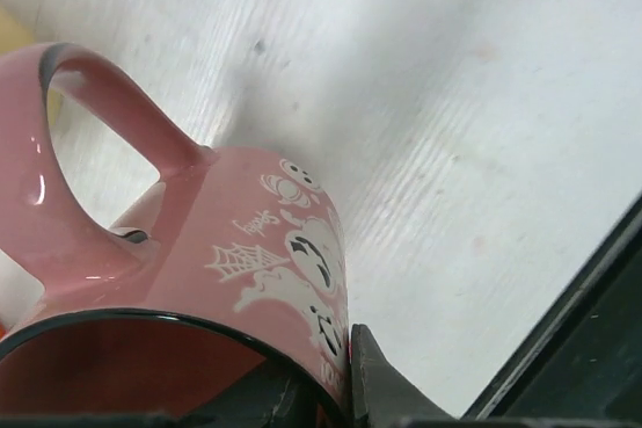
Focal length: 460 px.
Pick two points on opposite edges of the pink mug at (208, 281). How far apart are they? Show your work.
Real span: about 8.1 cm
Endpoints: (41, 281), (344, 281)
Apparent span = 344 - 41 = 303 px
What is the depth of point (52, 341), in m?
0.12
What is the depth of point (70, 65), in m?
0.10
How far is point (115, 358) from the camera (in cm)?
13.6
